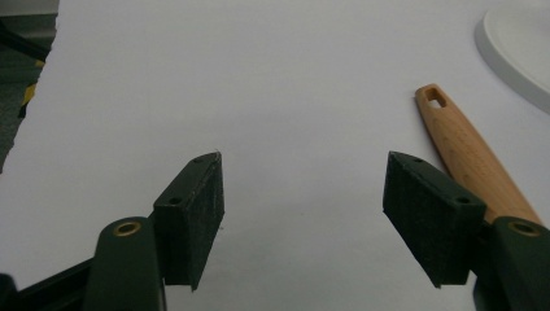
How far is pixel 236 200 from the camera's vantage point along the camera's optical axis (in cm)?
14.8

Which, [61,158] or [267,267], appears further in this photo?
[61,158]

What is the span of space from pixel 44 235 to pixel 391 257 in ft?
0.538

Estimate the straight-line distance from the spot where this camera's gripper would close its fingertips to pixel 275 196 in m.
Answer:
0.041

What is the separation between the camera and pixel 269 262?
13.0cm

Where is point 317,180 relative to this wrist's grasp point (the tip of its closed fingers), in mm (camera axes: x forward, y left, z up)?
(45, -14, -7)

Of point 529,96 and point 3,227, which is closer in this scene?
point 3,227

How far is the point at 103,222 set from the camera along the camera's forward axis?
0.136m

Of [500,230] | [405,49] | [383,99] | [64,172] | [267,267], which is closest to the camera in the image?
[500,230]

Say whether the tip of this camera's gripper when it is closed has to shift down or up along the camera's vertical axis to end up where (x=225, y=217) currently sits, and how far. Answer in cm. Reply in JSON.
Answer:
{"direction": "down", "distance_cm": 2.3}

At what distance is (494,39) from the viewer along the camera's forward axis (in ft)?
0.820

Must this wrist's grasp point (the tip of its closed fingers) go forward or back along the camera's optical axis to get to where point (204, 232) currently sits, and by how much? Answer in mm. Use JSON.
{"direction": "back", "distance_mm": 34}

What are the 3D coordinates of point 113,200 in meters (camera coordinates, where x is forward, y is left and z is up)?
(0.143, 0.082, -0.023)

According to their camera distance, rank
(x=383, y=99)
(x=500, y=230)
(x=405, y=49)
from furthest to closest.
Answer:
(x=405, y=49), (x=383, y=99), (x=500, y=230)

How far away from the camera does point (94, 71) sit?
7.85 inches

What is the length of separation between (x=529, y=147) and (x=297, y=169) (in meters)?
0.160

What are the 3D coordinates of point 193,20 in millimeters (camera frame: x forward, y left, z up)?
(250, 73, 121)

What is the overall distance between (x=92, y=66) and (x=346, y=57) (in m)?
0.195

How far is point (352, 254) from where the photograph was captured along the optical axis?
0.443 feet

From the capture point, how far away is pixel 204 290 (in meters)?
0.121

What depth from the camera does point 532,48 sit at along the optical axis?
9.82 inches

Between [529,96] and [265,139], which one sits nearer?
[265,139]

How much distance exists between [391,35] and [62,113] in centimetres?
26.8

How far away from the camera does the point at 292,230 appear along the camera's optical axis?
0.140m

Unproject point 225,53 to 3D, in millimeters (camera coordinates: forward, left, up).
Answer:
(223, 40, 81)

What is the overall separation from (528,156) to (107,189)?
256 millimetres

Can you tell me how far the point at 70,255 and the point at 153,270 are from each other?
103 millimetres
